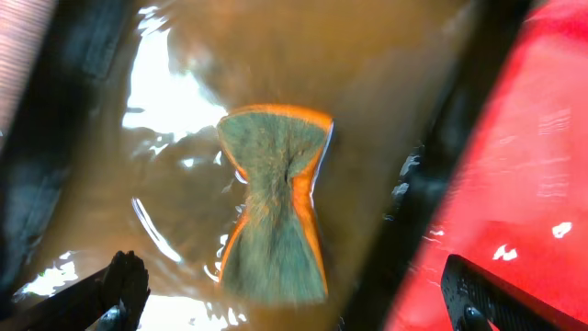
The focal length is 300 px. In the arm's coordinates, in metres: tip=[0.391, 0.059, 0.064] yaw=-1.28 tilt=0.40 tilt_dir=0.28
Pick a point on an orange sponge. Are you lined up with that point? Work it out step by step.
Orange sponge: pixel (275, 211)
Where the gripper would land: (292, 236)
Gap right in the image ≈ -0.007 m
Gap up in the image ≈ 0.011 m
Image right, in the arm's axes = (cos(yaw), sin(yaw)) = (cos(-1.28), sin(-1.28)) = (0.287, -0.958)
Image up, in the arm's axes = (-sin(yaw), cos(yaw)) = (0.958, 0.287)
Move = gap right × image right + gap up × image up = -0.007 × (0.287, -0.958) + 0.011 × (0.958, 0.287) = (0.009, 0.010) m
Goal = tip + move = (0.391, 0.059) + (0.009, 0.010) = (0.400, 0.069) m
Distance to move = √(0.009² + 0.010²) = 0.013 m
Lined up (within 0.02 m)? 0.013 < 0.02, so yes
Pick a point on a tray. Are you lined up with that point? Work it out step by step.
Tray: pixel (524, 184)
Where the gripper would land: (292, 236)
Gap right in the image ≈ 0.130 m
Gap up in the image ≈ 0.022 m
Image right, in the arm's axes = (cos(yaw), sin(yaw)) = (cos(-1.28), sin(-1.28)) = (0.287, -0.958)
Image up, in the arm's axes = (-sin(yaw), cos(yaw)) = (0.958, 0.287)
Move = gap right × image right + gap up × image up = 0.130 × (0.287, -0.958) + 0.022 × (0.958, 0.287) = (0.058, -0.118) m
Goal = tip + move = (0.391, 0.059) + (0.058, -0.118) = (0.449, -0.059) m
Distance to move = √(0.058² + (-0.118)²) = 0.131 m
Lined up (within 0.02 m)? 0.131 ≥ 0.02, so no
